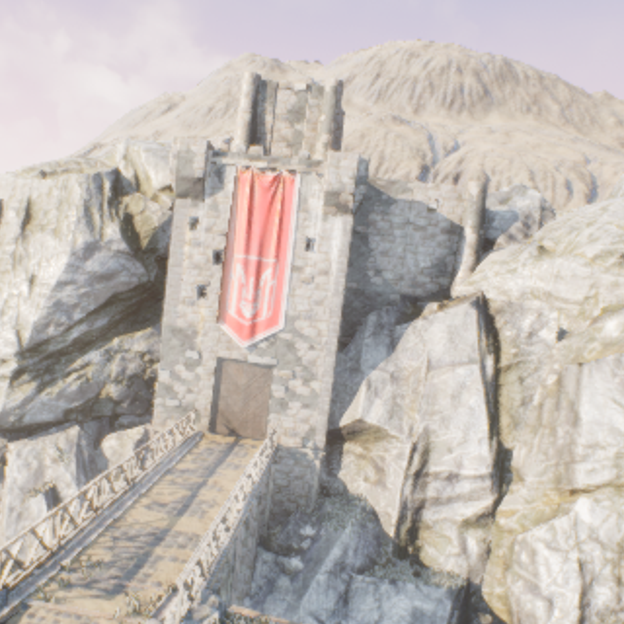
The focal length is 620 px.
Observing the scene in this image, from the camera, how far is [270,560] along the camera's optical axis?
29.0 m

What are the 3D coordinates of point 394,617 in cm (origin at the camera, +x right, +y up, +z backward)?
(335, -1257, -2530)

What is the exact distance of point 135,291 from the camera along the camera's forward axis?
33.4 m

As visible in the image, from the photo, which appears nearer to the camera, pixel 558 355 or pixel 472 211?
pixel 558 355

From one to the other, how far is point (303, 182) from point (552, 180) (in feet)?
135

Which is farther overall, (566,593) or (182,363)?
(182,363)

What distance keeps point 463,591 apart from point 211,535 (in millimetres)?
14297

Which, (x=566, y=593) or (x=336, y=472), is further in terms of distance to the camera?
(x=336, y=472)

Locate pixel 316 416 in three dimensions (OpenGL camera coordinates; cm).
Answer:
(18, -534, -3143)

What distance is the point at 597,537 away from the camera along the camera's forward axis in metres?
22.2

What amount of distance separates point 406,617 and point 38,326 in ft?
73.4

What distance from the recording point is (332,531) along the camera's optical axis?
29135 mm

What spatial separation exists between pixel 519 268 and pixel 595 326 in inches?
201

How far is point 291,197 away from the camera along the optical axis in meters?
31.2

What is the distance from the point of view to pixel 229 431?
105 feet

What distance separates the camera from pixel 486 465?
1089 inches

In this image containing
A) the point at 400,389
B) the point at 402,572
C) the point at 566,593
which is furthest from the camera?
the point at 400,389

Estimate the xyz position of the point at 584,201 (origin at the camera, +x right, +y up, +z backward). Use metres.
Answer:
(25.61, 10.29, -61.23)

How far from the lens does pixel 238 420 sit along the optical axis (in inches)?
1254

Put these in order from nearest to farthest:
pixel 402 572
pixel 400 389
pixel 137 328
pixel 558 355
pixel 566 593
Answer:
pixel 566 593, pixel 402 572, pixel 558 355, pixel 400 389, pixel 137 328

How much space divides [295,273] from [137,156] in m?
12.7

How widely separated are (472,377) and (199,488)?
1395 cm

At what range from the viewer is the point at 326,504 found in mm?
30987
